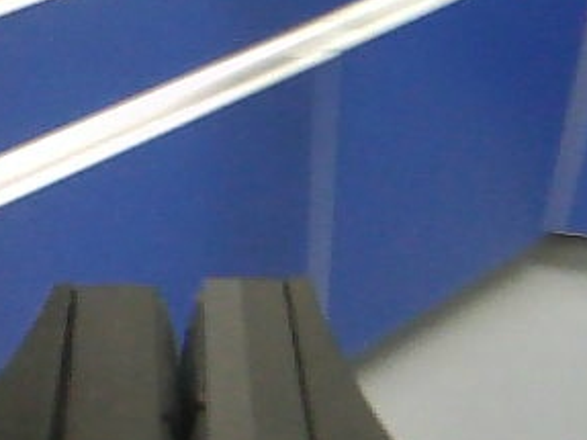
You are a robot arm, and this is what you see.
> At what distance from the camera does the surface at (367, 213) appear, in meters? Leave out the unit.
1.00
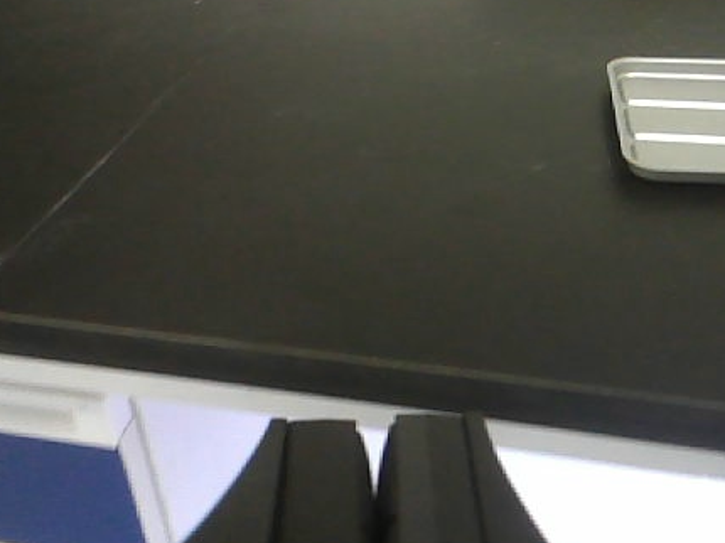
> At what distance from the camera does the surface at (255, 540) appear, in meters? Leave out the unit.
0.09
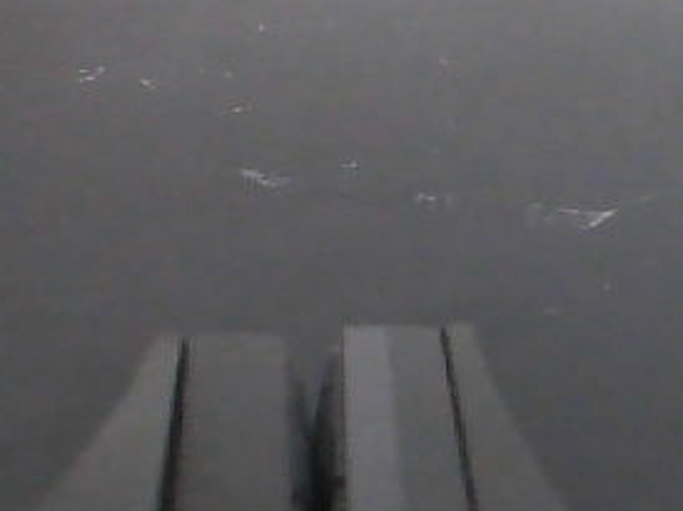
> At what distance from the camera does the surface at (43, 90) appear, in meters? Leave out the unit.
0.40
